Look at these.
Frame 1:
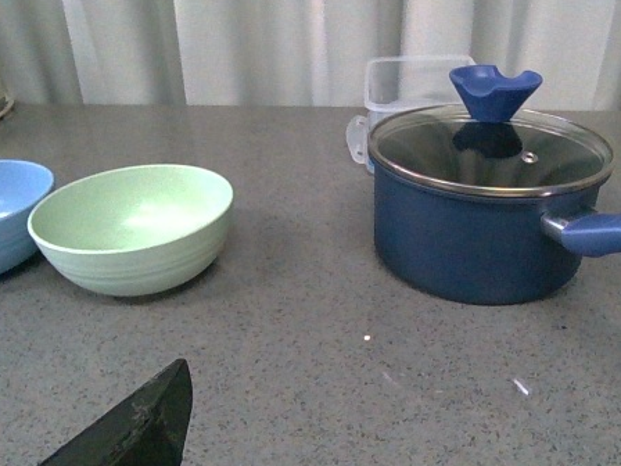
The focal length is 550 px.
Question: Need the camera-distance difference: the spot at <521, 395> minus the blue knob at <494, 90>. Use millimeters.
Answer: -85mm

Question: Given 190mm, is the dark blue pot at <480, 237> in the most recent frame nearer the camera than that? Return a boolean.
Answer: False

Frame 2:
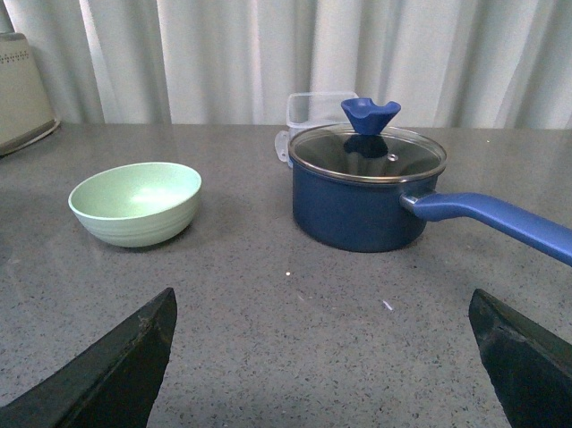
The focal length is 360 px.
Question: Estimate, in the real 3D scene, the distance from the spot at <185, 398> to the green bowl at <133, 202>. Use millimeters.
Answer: 273mm

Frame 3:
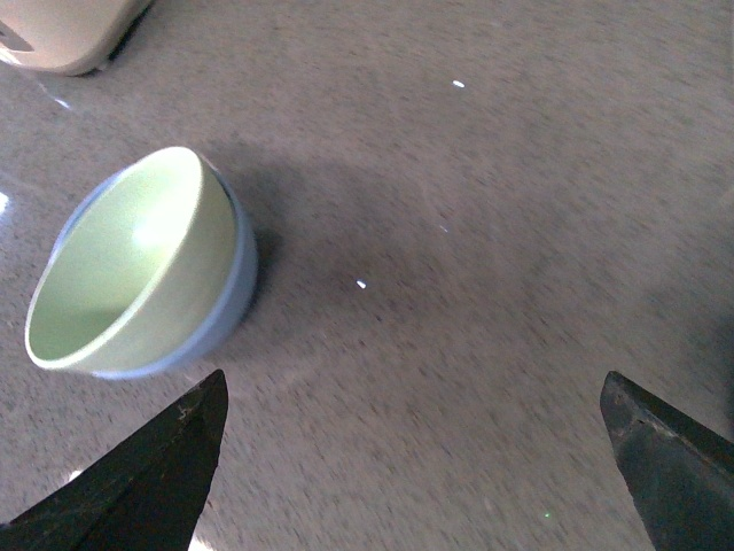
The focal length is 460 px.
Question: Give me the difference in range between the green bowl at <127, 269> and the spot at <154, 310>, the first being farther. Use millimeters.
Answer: 97mm

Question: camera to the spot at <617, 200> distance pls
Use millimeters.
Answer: 256mm

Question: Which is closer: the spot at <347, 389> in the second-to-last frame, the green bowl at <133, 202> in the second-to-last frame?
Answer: The spot at <347, 389> in the second-to-last frame

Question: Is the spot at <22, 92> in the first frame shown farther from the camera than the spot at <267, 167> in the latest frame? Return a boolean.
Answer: True

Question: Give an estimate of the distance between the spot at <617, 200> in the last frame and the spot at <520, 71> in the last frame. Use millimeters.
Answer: 112mm

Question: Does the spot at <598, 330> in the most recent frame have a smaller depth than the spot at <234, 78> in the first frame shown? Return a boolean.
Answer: True

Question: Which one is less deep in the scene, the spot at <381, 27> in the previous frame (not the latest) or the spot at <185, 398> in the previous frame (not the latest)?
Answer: The spot at <185, 398> in the previous frame (not the latest)

